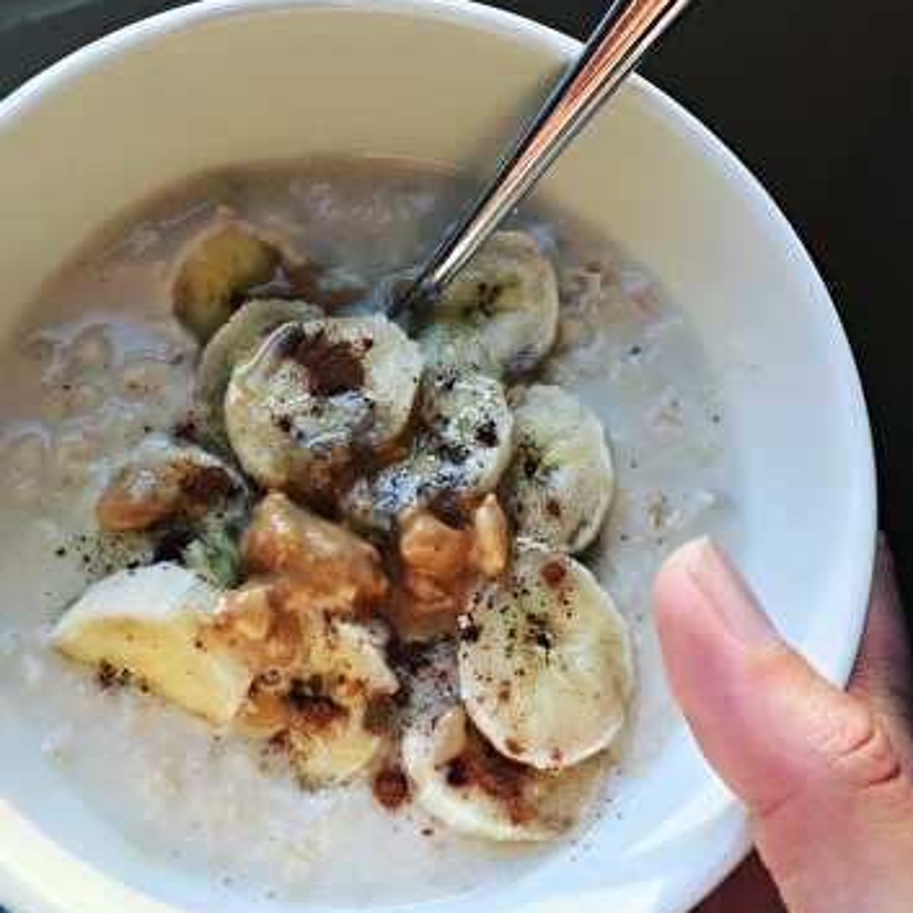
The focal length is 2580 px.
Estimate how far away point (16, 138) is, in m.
0.38
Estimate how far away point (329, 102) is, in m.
0.41
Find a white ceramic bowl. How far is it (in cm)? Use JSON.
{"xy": [130, 156], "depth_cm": 40.1}
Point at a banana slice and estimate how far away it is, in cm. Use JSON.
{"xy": [544, 660], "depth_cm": 38.2}
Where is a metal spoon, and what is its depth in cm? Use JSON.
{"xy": [624, 34], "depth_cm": 37.3}
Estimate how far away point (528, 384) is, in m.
0.41
